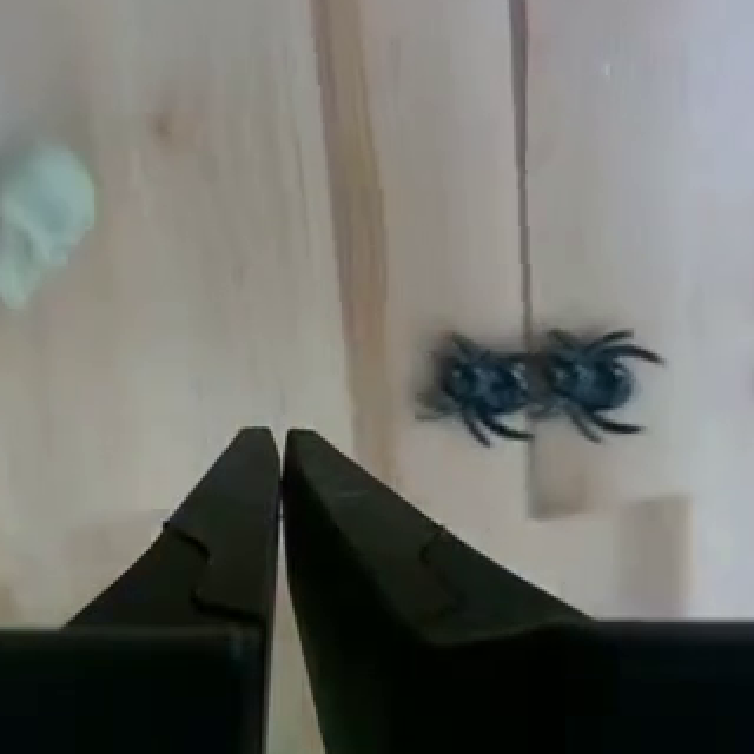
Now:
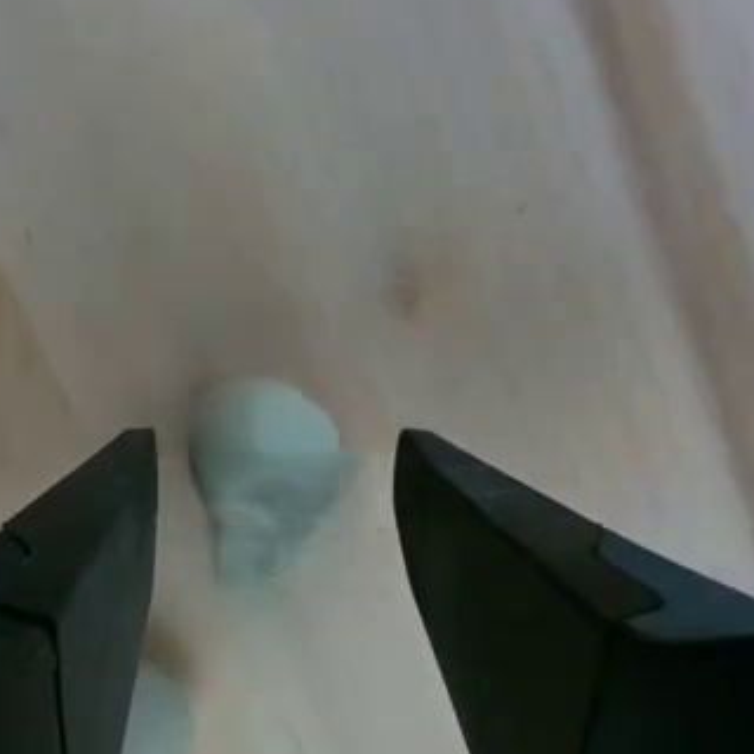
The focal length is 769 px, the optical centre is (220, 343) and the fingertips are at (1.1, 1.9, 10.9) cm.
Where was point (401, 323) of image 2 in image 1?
[157, 146]
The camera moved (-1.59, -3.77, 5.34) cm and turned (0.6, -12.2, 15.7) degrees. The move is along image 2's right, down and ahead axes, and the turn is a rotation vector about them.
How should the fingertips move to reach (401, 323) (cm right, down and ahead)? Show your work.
Same point in image 1: (157, 146)
Lens distortion: small
Without the rotation = (157, 146) rotated by (-0.6, 12.2, -15.7) degrees = (269, 157)
Disparity in y = 157 − 323 = -166 px
Pixels from centre = 157 − 343 = -186 px
Depth = (focal length × move down − pixels from centre × move ahead) / disparity = (769 × (-3.77) − (-186) × 5.34) / (-166) = (-2899.13 − (-993.24)) / (-166) = -1905.89 / (-166) = 11.5 cm
Right of the camera = (x − centre x) × depth / focal length = (401 − 220) × 11.5 / 769 = 2.7 cm
Down from the camera = (y − centre y) × depth / focal length = (323 − 343) × 11.5 / 769 = -0.3 cm
From the fingertips = (right, down, depth) − fingertips = (2.7, -0.3, 11.5) − (1.1, 1.9, 10.9) = (1.6, -2.2, 0.6) cm
Is that point where the fingertips would close? no
